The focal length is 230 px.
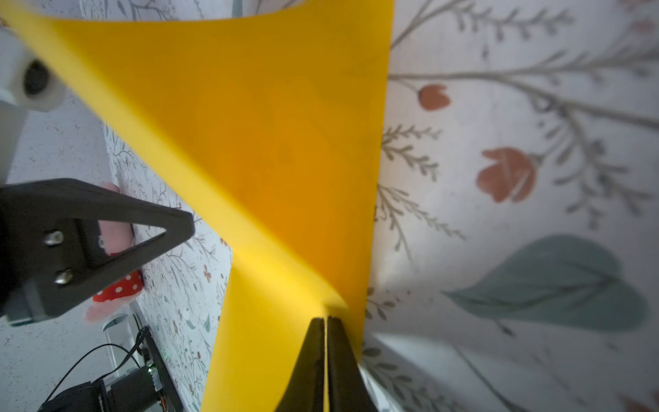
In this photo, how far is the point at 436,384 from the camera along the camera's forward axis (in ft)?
0.233

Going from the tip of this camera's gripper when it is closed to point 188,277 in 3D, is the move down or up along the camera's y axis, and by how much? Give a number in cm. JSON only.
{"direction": "down", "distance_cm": 2.0}

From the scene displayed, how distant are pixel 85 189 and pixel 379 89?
176mm

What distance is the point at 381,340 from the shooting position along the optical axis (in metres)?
0.082

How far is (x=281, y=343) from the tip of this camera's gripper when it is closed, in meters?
0.033

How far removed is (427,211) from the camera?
0.212ft

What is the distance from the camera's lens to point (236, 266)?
0.139 m

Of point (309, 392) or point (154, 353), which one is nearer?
point (309, 392)

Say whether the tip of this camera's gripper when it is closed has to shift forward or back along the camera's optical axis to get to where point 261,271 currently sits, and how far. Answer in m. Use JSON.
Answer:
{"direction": "forward", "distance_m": 0.027}

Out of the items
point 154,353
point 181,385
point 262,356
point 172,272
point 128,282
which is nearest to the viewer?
point 262,356

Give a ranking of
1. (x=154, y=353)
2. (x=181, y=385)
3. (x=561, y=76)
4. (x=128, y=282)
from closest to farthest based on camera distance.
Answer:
(x=561, y=76) → (x=181, y=385) → (x=128, y=282) → (x=154, y=353)

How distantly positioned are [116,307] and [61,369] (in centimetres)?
39.8

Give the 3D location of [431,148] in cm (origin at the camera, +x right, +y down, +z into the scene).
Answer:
(2.7, -1.3, 6.1)

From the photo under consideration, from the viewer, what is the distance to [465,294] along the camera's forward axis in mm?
61

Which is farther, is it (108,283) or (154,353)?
(154,353)

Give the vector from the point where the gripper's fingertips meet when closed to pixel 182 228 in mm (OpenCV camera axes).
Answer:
(-95, -33, 58)

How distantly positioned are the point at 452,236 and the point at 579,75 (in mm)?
38

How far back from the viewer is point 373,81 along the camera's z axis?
0.068m

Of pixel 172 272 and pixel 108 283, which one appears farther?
pixel 172 272

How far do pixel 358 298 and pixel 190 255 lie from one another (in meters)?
0.189

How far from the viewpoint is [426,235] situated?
0.066 metres

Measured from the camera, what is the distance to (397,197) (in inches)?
2.74

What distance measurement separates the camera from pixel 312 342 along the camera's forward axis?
0.254ft

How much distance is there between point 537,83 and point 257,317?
0.138 m

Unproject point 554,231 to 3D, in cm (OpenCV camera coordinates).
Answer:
(4.7, 0.6, 4.8)

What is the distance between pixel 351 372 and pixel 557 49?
84mm

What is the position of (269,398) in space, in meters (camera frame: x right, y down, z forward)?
(-0.031, 0.098, 0.121)
